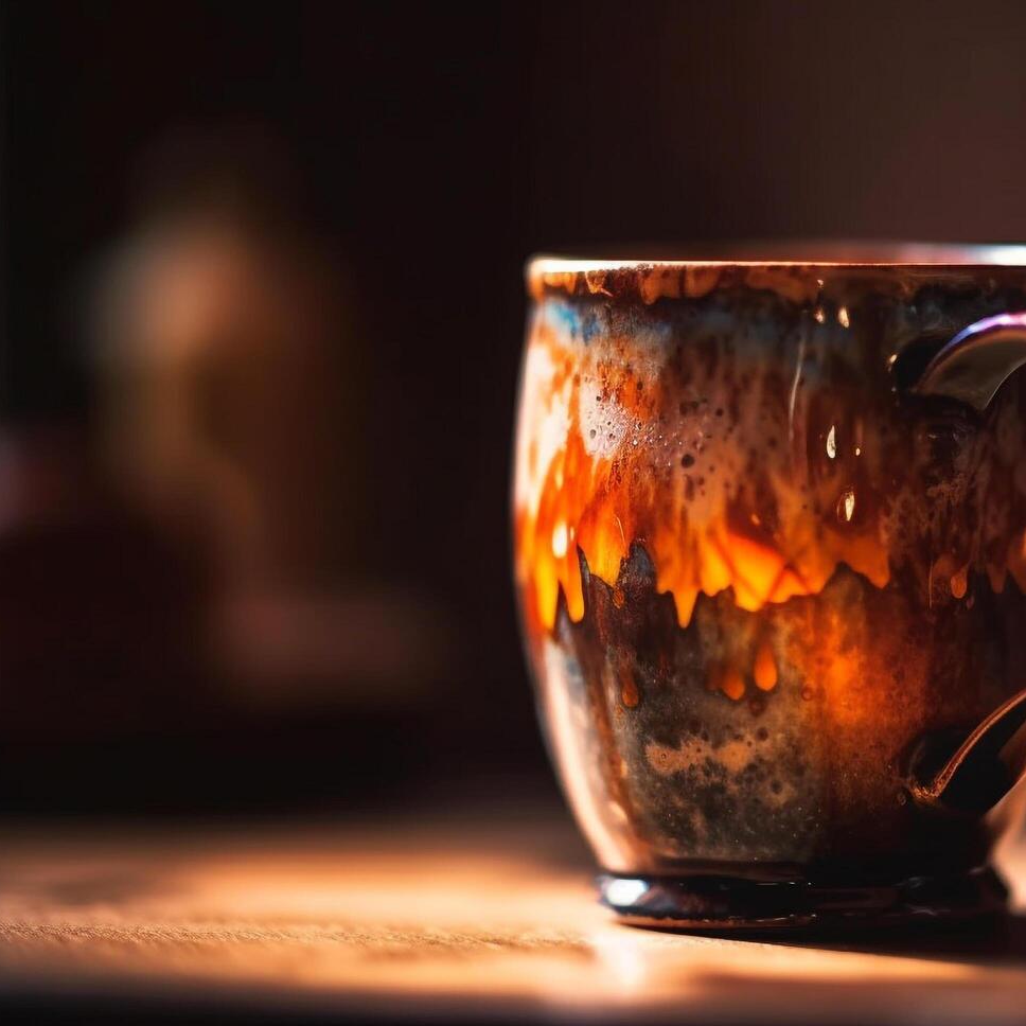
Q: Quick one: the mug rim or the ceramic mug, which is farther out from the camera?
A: My answer is the mug rim.
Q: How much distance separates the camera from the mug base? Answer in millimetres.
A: Depth: 538 millimetres.
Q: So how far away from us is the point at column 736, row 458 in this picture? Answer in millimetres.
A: Roughly 527 millimetres from the viewpoint.
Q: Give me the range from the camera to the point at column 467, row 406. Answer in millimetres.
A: 807 millimetres or so.
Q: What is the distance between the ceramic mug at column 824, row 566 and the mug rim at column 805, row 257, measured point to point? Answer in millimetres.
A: 138 millimetres
